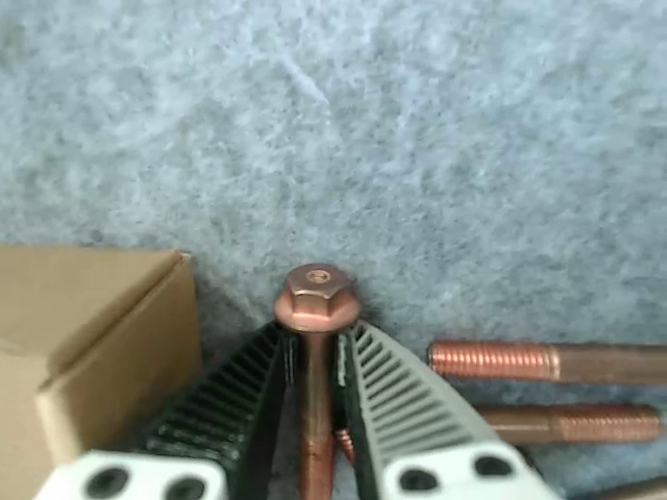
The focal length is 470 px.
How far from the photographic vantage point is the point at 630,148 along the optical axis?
0.099 m

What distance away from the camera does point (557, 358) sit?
0.112 m

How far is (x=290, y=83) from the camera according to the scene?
100mm

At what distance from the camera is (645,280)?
11.0 centimetres

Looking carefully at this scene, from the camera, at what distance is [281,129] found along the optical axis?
10.4 centimetres

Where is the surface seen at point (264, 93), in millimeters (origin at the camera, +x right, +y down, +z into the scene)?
(-15, -34, 101)

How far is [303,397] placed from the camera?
4.78 inches

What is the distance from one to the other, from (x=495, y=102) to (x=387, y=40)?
0.026 m

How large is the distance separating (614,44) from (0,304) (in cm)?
12.7

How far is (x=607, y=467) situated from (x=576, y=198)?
0.266 ft

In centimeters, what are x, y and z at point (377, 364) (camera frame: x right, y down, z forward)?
(1.0, 2.5, 10.2)

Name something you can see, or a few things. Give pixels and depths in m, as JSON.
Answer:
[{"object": "copper bolt", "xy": [315, 303], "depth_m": 0.105}, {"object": "cardboard box", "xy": [88, 333], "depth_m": 0.081}]

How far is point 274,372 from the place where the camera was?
10.4cm

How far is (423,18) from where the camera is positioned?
3.66 inches

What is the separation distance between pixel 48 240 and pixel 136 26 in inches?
2.26
